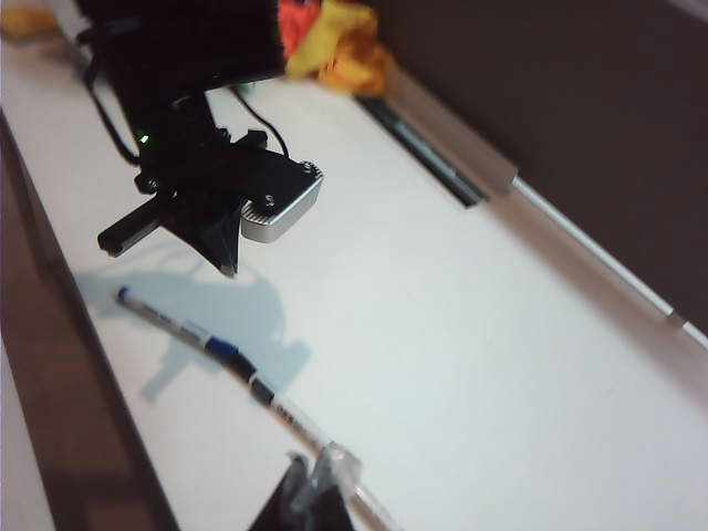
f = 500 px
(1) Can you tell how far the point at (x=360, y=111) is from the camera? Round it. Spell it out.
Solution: Ninety-seven centimetres
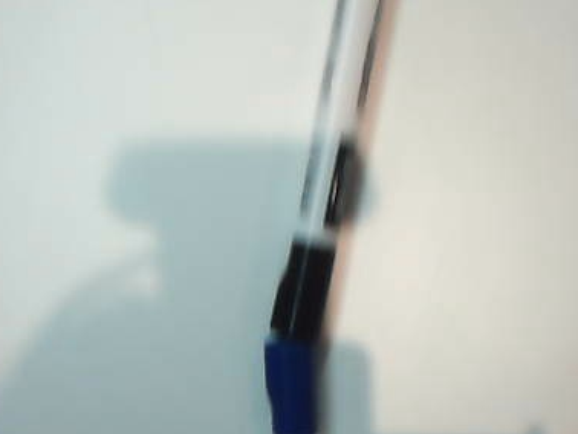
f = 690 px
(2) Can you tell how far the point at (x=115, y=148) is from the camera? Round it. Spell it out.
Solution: Twenty-four centimetres
